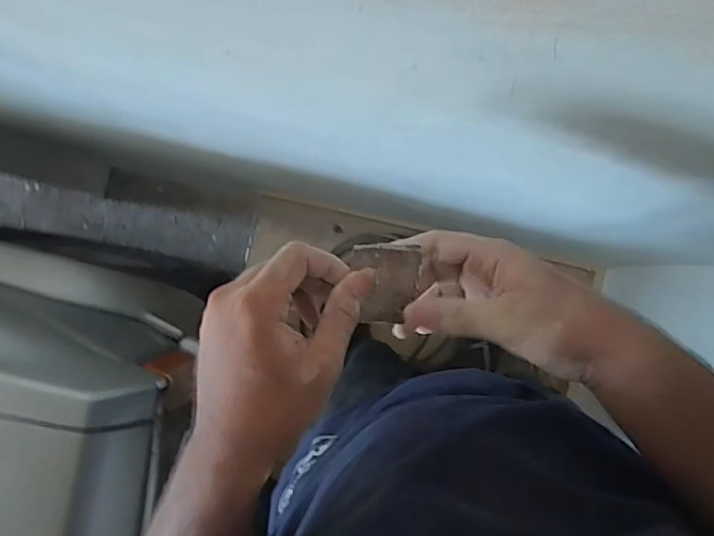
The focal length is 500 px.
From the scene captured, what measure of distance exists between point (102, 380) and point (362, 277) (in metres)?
1.084

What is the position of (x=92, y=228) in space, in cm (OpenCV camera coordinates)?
(-101.8, -15.6, 189.9)

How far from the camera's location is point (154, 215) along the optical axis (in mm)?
1888

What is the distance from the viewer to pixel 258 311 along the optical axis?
0.895 ft

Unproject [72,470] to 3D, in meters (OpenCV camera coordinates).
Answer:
(-0.432, 0.305, 0.767)

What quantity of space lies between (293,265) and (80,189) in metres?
1.921

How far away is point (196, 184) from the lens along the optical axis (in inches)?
73.49

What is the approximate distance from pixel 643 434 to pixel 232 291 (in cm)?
25.9

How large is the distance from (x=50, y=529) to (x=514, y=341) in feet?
2.588

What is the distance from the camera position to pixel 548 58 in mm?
259

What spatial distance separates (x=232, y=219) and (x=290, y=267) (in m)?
1.622

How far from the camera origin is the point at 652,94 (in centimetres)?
27.8

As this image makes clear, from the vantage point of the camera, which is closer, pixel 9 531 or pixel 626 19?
pixel 626 19

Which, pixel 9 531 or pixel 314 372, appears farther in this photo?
pixel 9 531

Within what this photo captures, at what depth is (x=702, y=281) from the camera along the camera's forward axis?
0.860 metres

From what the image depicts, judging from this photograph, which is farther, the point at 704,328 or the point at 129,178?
the point at 129,178

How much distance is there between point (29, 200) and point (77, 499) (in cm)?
150.6

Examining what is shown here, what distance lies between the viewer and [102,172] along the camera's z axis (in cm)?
187.0

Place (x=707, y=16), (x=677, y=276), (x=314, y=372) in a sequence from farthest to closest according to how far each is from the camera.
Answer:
(x=677, y=276) → (x=314, y=372) → (x=707, y=16)

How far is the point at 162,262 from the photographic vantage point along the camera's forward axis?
154.1 cm

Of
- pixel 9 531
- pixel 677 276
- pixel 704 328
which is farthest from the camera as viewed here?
pixel 677 276

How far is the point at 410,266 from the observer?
33.0 cm

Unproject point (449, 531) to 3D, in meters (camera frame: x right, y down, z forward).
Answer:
(0.048, 0.137, 0.269)
